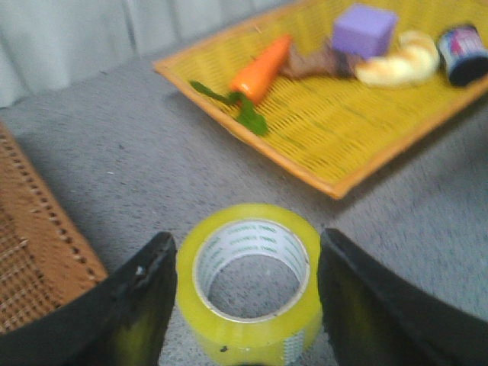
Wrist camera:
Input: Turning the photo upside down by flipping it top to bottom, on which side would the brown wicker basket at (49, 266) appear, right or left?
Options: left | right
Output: left
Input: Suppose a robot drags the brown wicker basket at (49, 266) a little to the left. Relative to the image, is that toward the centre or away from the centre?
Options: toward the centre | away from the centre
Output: away from the centre
